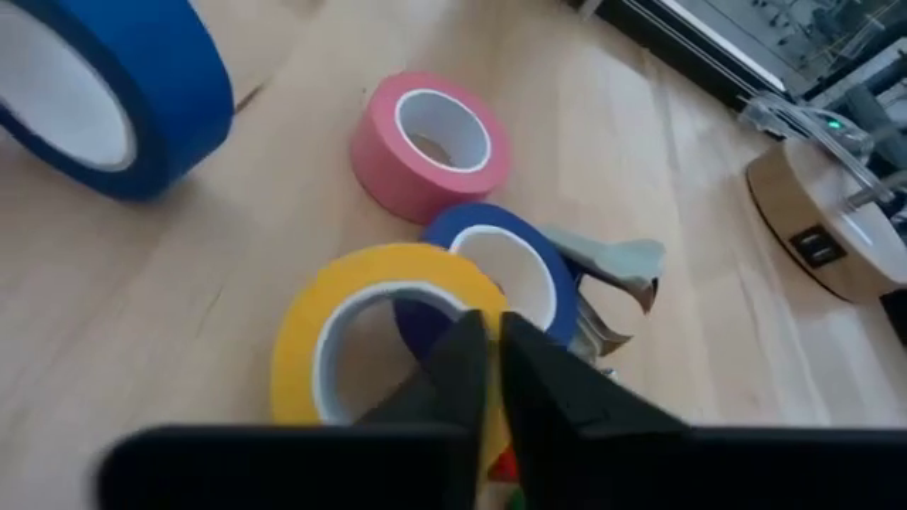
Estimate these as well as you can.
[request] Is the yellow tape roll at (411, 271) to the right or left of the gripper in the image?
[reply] left
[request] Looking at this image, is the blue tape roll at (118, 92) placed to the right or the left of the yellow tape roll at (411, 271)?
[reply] left
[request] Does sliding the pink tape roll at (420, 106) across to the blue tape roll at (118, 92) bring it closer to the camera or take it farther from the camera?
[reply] closer
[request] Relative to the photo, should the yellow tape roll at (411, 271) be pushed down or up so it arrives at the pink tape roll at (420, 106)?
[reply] up
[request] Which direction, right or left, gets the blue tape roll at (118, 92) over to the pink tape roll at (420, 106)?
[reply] right
